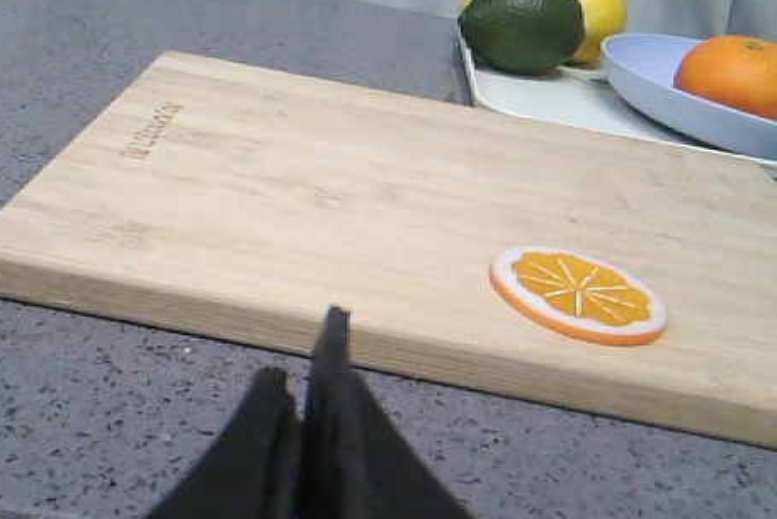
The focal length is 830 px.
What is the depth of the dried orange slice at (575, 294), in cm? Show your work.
True size ≈ 5.7 cm
Edges: (492, 262), (663, 328)
Size in the image = √((663 - 492)² + (328 - 262)²) = 183 px
Depth = focal length · true size / size in the image = 830 · 5.7 / 183 = 25.9 cm
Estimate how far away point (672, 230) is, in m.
0.349
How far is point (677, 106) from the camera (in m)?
0.492
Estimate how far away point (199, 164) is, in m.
0.331
